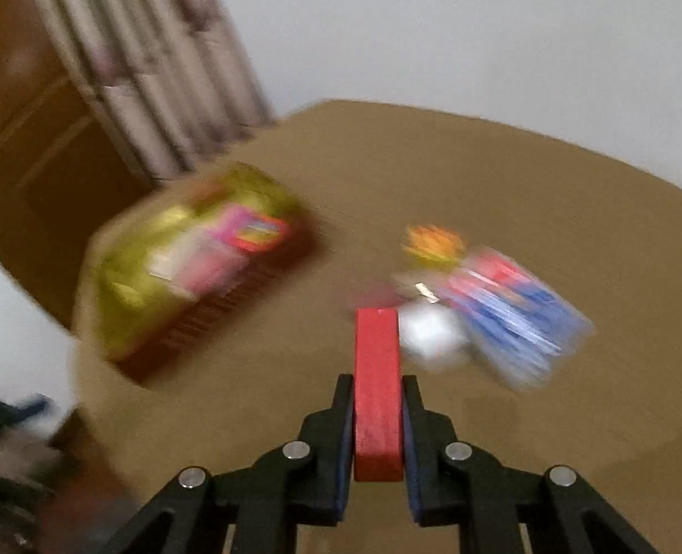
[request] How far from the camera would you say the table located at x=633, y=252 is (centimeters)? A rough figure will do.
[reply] approx. 22 cm
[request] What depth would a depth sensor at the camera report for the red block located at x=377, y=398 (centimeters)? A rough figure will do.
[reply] approx. 10 cm
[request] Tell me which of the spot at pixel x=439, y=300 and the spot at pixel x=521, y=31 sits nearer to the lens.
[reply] the spot at pixel x=439, y=300
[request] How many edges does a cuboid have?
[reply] A cuboid has twelve edges.
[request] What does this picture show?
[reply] A blurry view from above a brown table with a curved edge shows a black gripper holding a red block, with a gold-lined box and a few small colourful items on the tabletop.
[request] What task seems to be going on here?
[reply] The gripper seems to be moving a red block over the table, perhaps to place it in the open box.
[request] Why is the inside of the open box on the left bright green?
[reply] It isn't green; the inside of the box looks gold or yellow.
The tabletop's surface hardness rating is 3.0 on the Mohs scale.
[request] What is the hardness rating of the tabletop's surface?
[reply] 3.0 on the Mohs scale
